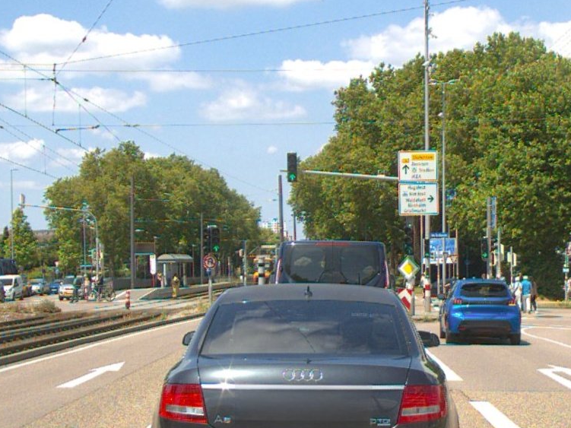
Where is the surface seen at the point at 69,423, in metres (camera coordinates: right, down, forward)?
(-2.20, 2.03, 12.58)

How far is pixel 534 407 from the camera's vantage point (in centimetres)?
1429

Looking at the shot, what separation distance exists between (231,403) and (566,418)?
7.44 meters

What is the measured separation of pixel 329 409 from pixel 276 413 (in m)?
0.32

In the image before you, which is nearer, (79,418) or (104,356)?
(79,418)

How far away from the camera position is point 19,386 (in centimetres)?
1705

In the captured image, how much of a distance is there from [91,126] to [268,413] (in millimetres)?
28728

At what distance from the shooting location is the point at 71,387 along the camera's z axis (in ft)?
55.7

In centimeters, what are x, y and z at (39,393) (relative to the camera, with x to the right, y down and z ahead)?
(-316, 221, 1591)

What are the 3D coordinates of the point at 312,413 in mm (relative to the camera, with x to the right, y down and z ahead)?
(147, 1032, 6621)

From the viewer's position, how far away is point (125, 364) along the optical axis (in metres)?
21.0

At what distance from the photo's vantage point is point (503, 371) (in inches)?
769

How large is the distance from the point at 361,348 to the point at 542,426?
4670 mm

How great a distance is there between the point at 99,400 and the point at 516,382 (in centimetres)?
608

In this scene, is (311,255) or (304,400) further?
(311,255)

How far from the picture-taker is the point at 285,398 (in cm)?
656

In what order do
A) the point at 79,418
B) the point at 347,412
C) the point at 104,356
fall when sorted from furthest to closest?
the point at 104,356, the point at 79,418, the point at 347,412

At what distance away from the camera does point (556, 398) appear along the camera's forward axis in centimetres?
1521

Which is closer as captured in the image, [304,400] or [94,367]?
[304,400]

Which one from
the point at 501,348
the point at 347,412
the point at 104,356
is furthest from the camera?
the point at 501,348

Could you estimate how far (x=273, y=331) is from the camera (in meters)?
8.53

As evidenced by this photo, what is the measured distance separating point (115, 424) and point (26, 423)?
0.98m

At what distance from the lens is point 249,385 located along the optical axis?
6517 mm
